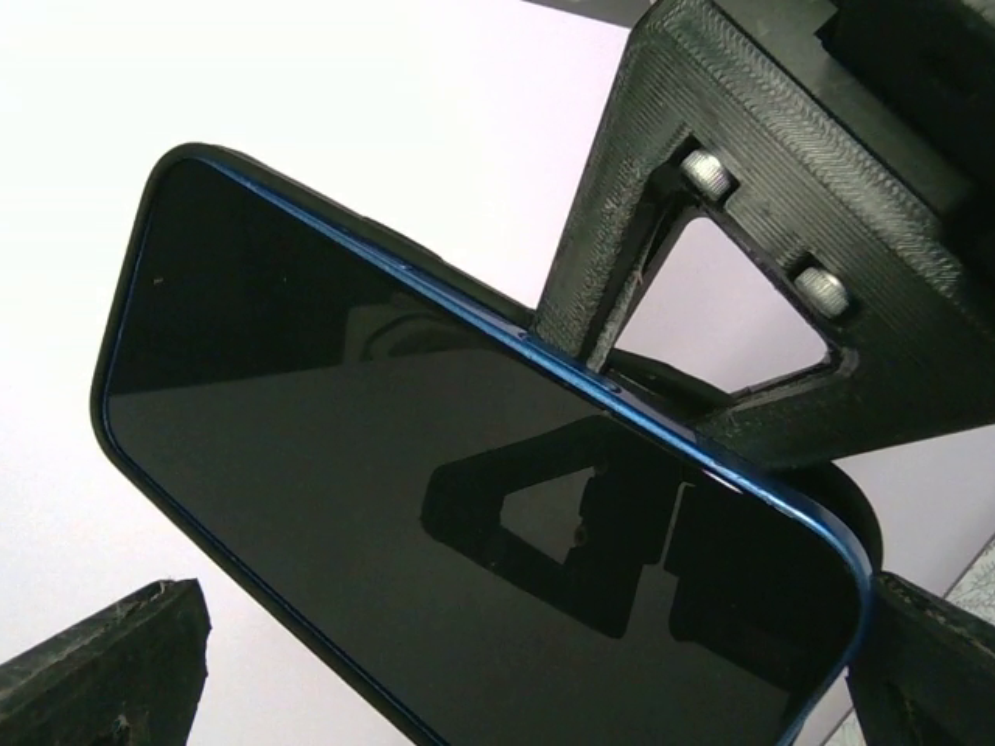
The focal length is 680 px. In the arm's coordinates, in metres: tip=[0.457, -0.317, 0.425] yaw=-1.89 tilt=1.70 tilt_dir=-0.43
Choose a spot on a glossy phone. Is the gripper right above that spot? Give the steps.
Glossy phone: pixel (546, 574)
Spot straight below the gripper: (623, 714)
Error right in the picture ≈ 0.003 m
Error up in the picture ≈ 0.011 m
Picture right, in the arm's axes = (cos(yaw), sin(yaw)) = (cos(-1.89), sin(-1.89)) = (-0.314, -0.949)
Picture up, in the arm's axes = (-sin(yaw), cos(yaw)) = (0.949, -0.314)
Move = error right × picture right + error up × picture up = 0.003 × (-0.314, -0.949) + 0.011 × (0.949, -0.314) = (0.009, -0.006) m
Goal = tip + move = (0.457, -0.317) + (0.009, -0.006) = (0.466, -0.323) m
Length of the move = √(0.009² + (-0.006)²) = 0.011 m
Lined up (within 0.02 m)? 0.011 < 0.02, so yes
